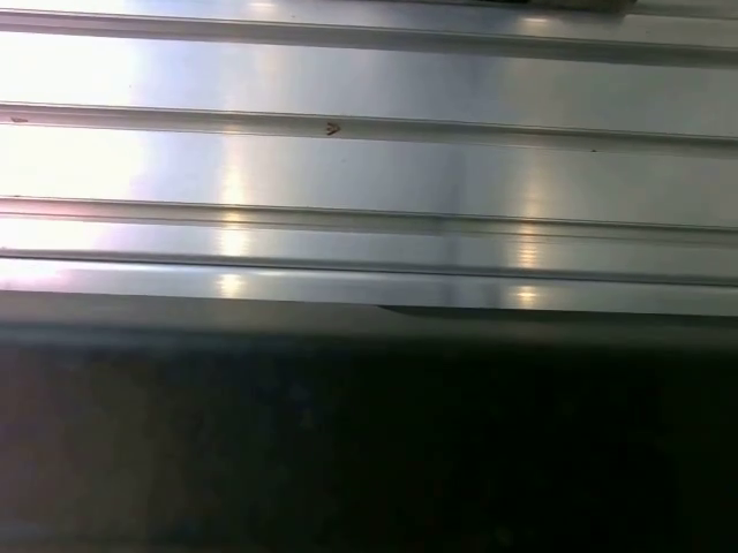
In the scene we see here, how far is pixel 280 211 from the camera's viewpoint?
8.00 inches

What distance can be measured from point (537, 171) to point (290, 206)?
0.366ft

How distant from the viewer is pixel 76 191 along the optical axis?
0.649 feet

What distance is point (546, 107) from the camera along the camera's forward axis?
0.201 metres

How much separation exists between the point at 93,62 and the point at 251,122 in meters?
0.072

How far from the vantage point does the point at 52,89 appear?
0.194 meters

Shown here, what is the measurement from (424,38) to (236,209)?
4.35 inches

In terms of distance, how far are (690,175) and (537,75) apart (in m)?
0.083

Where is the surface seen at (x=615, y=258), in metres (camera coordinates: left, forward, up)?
(-0.112, 0.205, 0.010)

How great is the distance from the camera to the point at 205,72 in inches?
7.71

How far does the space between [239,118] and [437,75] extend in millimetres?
88

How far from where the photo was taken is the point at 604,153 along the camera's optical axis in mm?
204

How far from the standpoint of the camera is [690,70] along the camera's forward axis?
20.3cm

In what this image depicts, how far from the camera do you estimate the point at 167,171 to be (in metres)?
0.199

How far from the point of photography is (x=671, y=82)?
7.97 inches

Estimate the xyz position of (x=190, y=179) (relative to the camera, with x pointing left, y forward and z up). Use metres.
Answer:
(0.077, 0.200, 0.045)

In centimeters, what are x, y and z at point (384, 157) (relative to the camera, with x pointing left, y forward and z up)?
(-0.8, 20.2, 5.5)

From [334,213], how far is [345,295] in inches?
1.45
